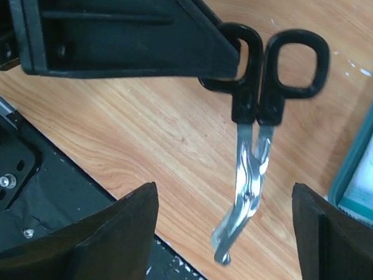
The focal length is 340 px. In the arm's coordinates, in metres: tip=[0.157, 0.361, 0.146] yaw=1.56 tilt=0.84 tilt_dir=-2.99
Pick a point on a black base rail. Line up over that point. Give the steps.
Black base rail: pixel (7, 197)
Where the gripper would land: (238, 180)
Offset right in the image ~ -0.229 m
Offset up in the image ~ -0.034 m
Image right, in the arm's axes = (cos(yaw), sin(yaw)) = (cos(1.56), sin(1.56)) = (0.011, 1.000)
Image up, in the arm's axes = (-sin(yaw), cos(yaw)) = (-1.000, 0.011)
Move = offset right * image right + offset up * image up = -0.229 * (0.011, 1.000) + (-0.034) * (-1.000, 0.011) = (0.031, -0.229) m
New position = tip + move = (0.157, 0.361) + (0.031, -0.229) = (0.188, 0.132) m
Distance to move = sqrt(0.031**2 + (-0.229)**2) = 0.231 m
Lined up before moving (within 0.02 m)? 0.231 >= 0.02, so no
